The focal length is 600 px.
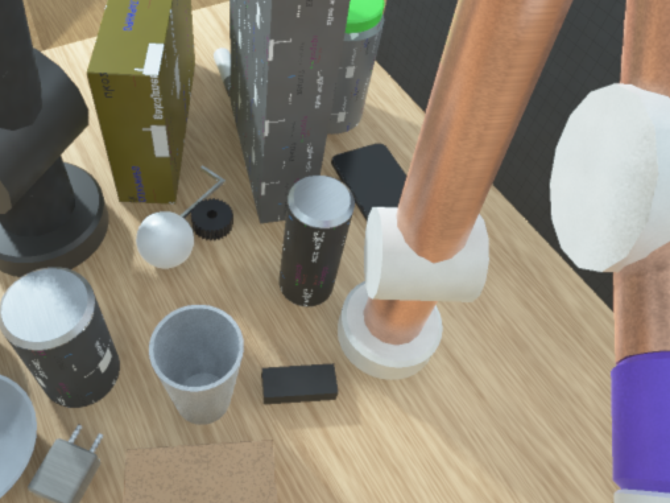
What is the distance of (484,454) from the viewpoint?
51.5cm

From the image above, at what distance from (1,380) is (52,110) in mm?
219

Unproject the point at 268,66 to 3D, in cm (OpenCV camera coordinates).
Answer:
(-5.1, -14.1, 45.1)

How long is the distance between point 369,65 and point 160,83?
241 mm

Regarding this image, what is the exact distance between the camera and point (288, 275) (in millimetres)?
534

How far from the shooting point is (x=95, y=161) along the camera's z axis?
2.074 ft

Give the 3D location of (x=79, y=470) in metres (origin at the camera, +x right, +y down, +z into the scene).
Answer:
(-0.192, 0.164, 0.436)

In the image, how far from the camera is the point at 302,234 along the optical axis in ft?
1.55

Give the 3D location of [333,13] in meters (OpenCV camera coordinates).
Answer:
(-0.002, -0.170, 0.429)

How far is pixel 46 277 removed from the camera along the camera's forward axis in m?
0.41

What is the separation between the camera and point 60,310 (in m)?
0.40

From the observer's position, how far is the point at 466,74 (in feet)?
1.04

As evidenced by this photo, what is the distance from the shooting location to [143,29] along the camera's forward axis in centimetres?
50.7

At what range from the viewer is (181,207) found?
2.012ft
